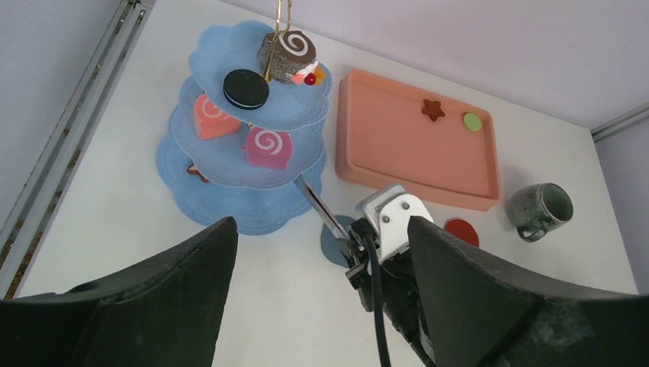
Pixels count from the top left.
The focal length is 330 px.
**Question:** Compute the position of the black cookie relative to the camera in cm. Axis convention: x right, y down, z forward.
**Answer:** (-8.2, -9.8, 33.4)

